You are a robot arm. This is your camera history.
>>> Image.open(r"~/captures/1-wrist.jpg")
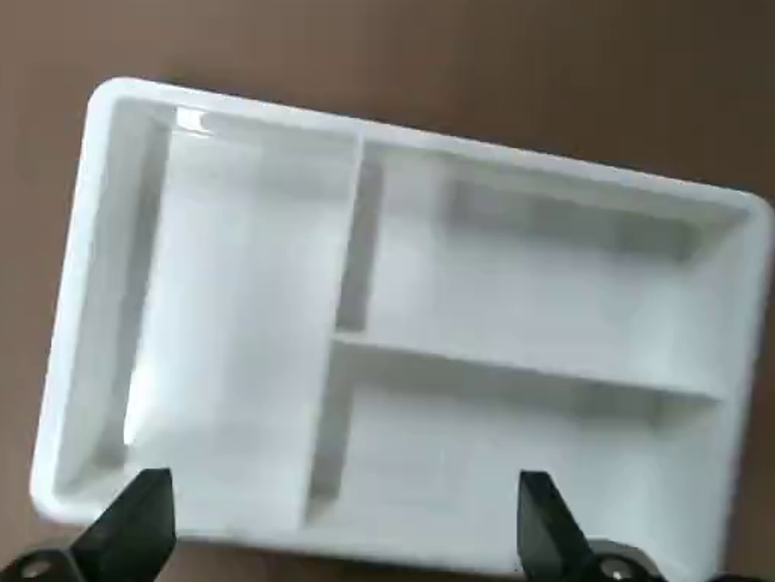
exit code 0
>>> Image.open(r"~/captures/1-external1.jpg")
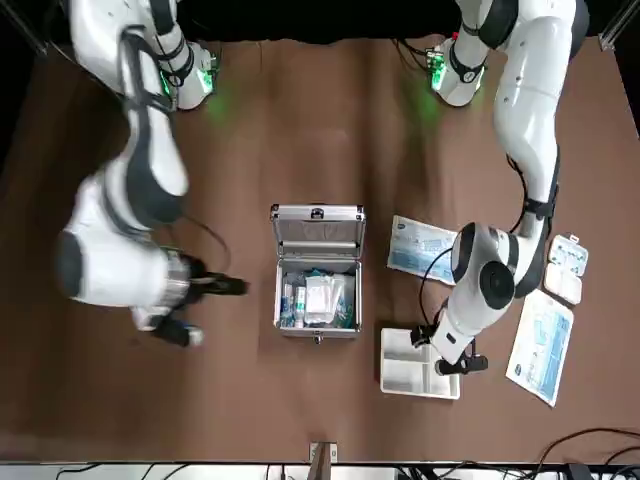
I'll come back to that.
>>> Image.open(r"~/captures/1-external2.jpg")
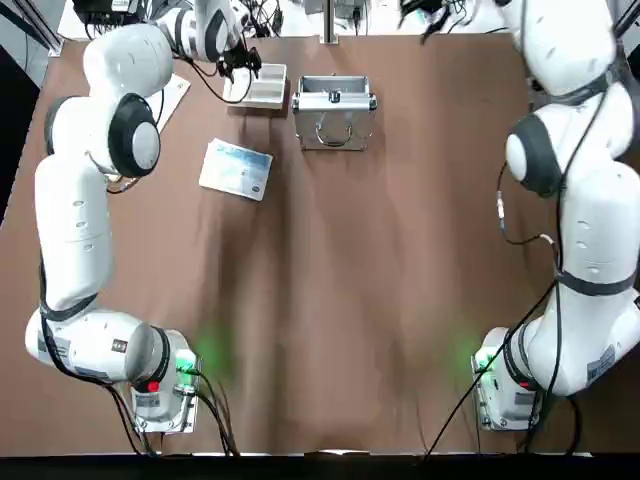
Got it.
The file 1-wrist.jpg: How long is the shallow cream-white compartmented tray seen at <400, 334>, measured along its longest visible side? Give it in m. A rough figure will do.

0.24 m

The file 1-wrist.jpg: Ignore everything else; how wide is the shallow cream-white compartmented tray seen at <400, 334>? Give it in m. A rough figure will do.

0.15 m

